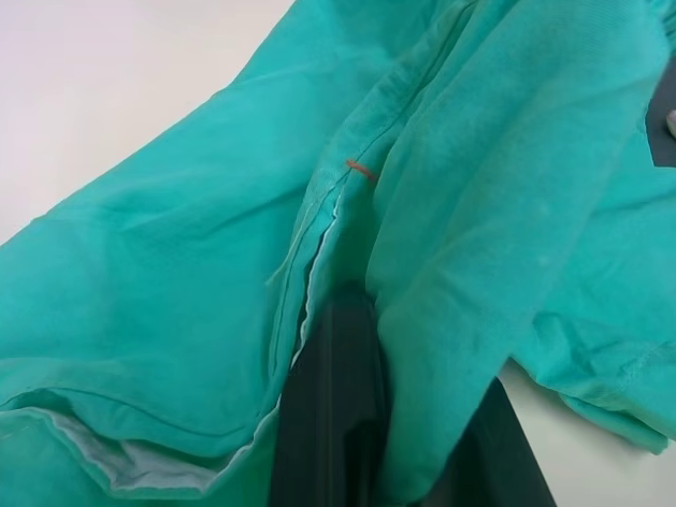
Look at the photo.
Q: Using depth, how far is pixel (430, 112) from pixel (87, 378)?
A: About 0.091 metres, straight-line.
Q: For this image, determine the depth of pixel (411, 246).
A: 0.076 metres or so.
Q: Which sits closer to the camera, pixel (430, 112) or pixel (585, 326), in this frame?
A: It's pixel (430, 112).
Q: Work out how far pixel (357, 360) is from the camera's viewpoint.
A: That's 0.061 metres.
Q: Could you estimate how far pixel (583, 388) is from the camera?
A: Close to 0.114 metres.
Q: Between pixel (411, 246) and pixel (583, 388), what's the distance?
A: Around 0.076 metres.
